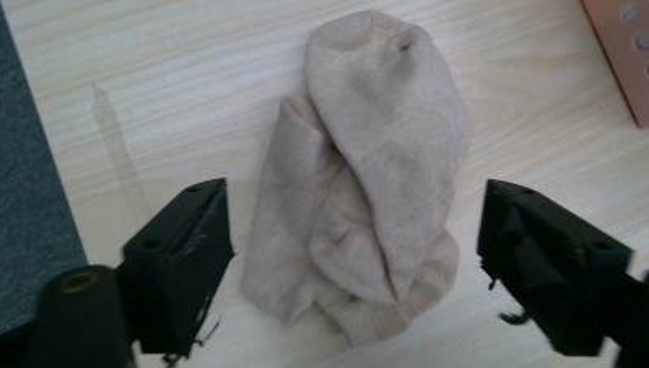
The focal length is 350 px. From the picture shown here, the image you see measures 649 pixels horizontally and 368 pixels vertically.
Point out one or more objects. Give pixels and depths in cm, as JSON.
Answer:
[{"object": "beige sock", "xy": [371, 183], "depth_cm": 16.8}]

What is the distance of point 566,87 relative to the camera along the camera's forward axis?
7.53 inches

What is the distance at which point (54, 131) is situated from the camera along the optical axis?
17.8cm

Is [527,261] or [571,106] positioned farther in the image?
[571,106]

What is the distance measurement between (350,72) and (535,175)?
11.3 centimetres

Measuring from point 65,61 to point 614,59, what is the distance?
28.8 centimetres

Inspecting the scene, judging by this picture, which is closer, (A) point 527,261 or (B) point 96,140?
(A) point 527,261

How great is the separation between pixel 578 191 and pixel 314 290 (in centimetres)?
15.1

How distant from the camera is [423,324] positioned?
0.595ft

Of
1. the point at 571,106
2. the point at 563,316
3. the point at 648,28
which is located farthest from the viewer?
the point at 571,106

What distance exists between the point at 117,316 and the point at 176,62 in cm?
15.8

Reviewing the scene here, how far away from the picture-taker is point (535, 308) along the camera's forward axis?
7.7cm

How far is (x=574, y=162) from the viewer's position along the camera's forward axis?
0.19m

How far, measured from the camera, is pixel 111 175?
7.01 inches

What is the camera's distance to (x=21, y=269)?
79.7 cm

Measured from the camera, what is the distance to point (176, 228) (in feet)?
0.24

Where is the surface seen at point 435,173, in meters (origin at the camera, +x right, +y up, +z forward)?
(0.054, 0.005, 0.174)

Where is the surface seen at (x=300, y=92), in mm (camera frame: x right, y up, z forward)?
(-13, 48, 185)
